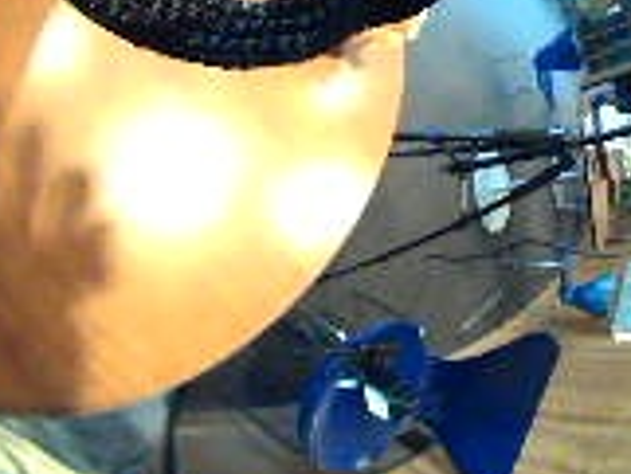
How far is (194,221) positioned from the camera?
226mm

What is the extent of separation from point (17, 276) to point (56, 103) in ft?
0.438

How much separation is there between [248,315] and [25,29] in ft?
1.026

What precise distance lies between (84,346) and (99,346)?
0.49 inches

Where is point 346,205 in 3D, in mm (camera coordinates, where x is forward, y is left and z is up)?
(320, -34, 33)

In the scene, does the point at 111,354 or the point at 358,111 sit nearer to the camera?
the point at 111,354

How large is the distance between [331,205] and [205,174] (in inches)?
5.28

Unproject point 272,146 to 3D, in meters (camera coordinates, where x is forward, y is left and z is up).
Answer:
(0.259, 0.039, 0.082)

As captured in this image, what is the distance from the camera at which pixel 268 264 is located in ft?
0.886

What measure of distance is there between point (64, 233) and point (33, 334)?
0.283 ft

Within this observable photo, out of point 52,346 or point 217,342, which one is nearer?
point 52,346

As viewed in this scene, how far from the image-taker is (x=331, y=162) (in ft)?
0.989

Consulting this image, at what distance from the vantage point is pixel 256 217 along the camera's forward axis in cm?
25.8

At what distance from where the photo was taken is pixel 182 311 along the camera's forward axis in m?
0.227

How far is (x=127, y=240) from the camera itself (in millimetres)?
196

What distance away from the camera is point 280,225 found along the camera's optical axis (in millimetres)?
273

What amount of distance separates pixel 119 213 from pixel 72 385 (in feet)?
0.492

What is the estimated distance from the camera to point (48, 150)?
0.154 meters

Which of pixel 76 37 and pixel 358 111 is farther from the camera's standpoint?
pixel 358 111

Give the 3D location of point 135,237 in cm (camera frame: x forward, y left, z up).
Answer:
(20.0, 13.4, -0.5)

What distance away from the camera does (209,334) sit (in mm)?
244
